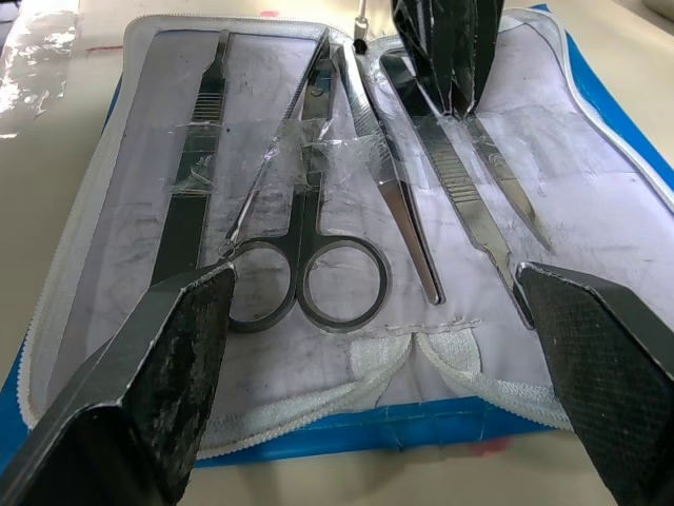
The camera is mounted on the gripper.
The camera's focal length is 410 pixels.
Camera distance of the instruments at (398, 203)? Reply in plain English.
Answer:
Around 4.7 in.
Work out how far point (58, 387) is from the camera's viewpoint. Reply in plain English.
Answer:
It's 3.2 in away.
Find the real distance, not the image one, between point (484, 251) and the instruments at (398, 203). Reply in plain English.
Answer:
They're about 1.1 in apart.
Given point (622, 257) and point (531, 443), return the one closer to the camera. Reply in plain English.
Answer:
Point (531, 443), I think.
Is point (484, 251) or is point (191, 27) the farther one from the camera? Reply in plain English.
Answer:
Point (191, 27), by depth.
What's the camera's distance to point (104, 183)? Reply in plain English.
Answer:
I'd say 4.6 in.
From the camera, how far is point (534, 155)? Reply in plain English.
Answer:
It's roughly 5.2 in from the lens.
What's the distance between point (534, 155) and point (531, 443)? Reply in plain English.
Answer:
roughly 3.5 in
